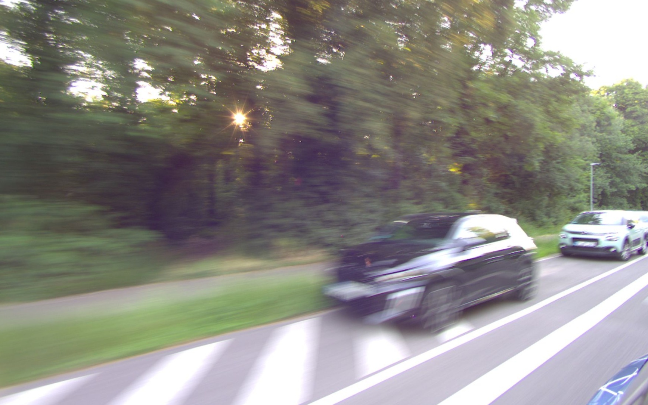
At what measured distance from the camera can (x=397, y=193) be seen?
608 inches

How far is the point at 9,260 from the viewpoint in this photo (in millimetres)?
6542

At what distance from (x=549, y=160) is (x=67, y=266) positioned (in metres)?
28.7

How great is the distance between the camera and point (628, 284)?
24.4 ft

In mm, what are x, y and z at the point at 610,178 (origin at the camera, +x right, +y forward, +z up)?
(26364, 34901, 2124)

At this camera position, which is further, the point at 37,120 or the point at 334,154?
the point at 334,154

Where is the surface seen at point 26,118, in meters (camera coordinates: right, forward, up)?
(-6.56, 8.02, 1.78)

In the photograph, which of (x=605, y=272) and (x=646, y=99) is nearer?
(x=605, y=272)

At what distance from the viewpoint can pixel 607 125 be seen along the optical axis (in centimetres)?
4134

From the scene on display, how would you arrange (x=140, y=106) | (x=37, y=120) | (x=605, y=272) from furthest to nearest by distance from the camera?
(x=605, y=272)
(x=37, y=120)
(x=140, y=106)

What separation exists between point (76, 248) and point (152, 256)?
8.98ft

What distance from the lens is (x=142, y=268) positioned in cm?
847

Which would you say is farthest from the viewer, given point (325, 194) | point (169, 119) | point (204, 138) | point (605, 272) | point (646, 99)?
point (646, 99)

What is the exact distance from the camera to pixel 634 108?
50.6m

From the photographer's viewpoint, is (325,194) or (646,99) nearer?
(325,194)

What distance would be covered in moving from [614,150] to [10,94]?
51776 mm

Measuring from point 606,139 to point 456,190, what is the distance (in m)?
34.2

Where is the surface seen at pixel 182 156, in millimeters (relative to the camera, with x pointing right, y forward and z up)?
(-6504, 16860, 2023)

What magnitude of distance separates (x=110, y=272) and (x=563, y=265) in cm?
1097

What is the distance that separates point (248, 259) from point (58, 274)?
4.68m

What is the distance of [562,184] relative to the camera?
25.7 meters

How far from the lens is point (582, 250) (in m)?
11.5

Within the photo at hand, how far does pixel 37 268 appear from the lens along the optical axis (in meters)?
6.63
